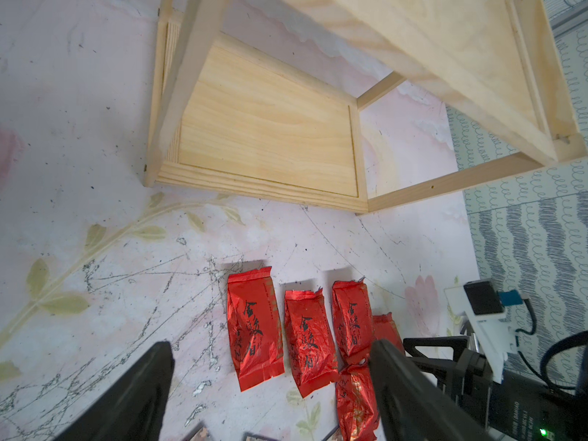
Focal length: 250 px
If the hand keeps moving straight where it points, how far until the fingertips are level with the red tea bag near <252, 309> (mm)?
119
Please estimate how far the red foil sachet near <353, 323> lies ahead of the gripper tips along its pointing axis. Give it in mm.
158
Where does the red tea bag near <252, 309> sit, left or right, with respect to the gripper?
left
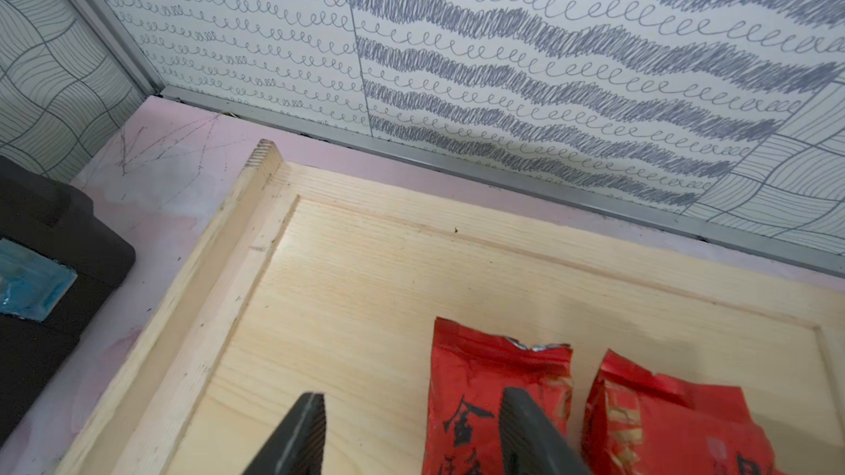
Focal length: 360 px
If the hand keeps moving straight where it points, how far until the fingertips are level with the red sachet near <676, 447> (mm)?
10
Where does the red sachet near <676, 447> sit, left or right, with respect to the gripper?
right
